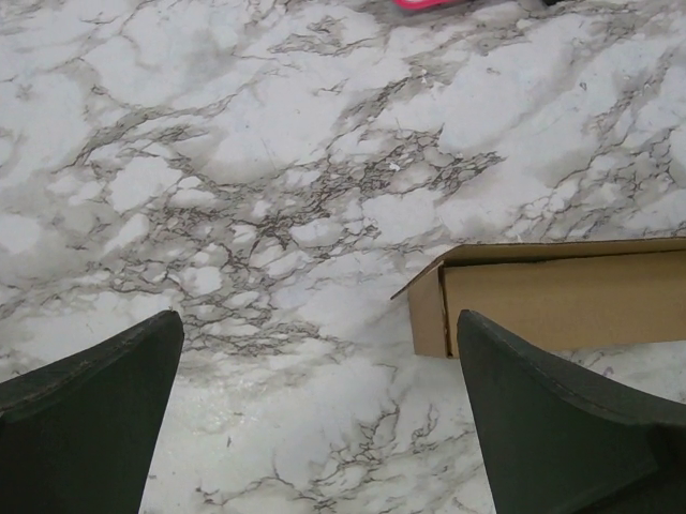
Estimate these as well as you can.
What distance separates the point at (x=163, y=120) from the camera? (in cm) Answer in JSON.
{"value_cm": 38.2}

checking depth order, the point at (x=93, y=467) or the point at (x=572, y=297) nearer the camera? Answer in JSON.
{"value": "point at (x=93, y=467)"}

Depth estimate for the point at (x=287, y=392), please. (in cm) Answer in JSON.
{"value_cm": 32.7}

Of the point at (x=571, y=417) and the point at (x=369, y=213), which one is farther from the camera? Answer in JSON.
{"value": "point at (x=369, y=213)"}

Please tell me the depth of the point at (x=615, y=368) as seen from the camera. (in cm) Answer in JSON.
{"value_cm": 33.8}

